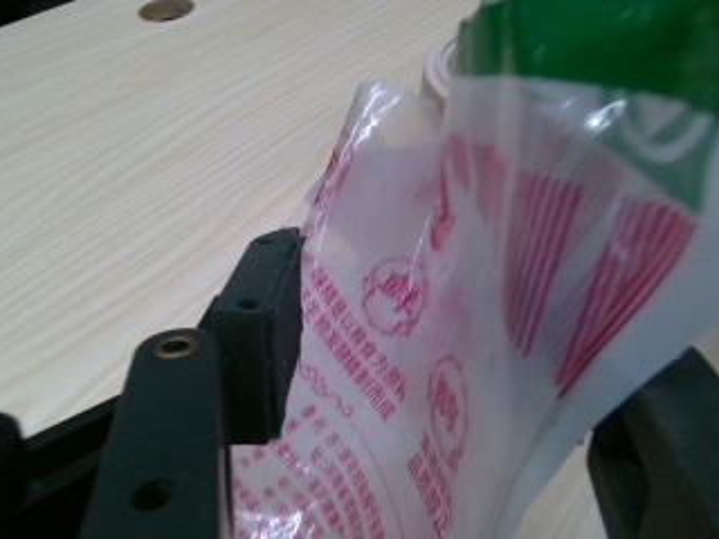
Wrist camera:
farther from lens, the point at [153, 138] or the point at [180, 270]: the point at [153, 138]
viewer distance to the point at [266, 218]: 27.3 centimetres
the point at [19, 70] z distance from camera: 37.7 centimetres
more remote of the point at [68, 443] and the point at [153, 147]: the point at [153, 147]
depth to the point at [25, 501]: 6.2 centimetres
